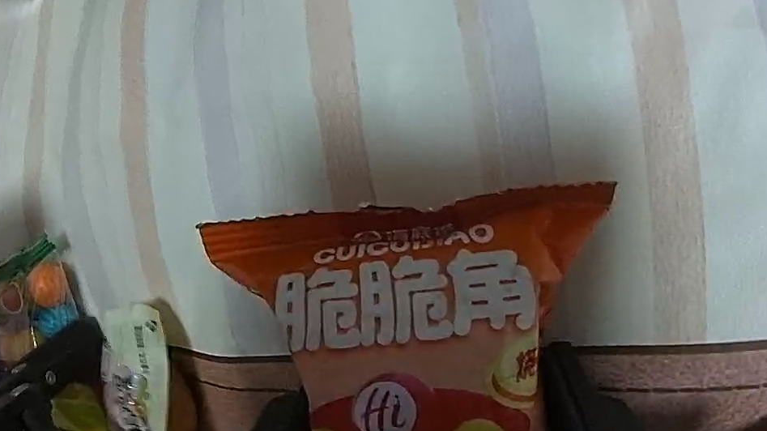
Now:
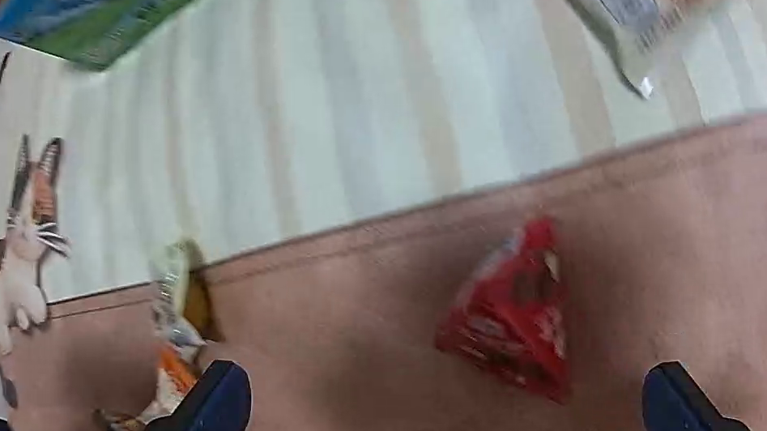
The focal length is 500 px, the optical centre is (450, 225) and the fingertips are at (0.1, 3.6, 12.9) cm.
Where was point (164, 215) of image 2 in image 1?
[119, 251]
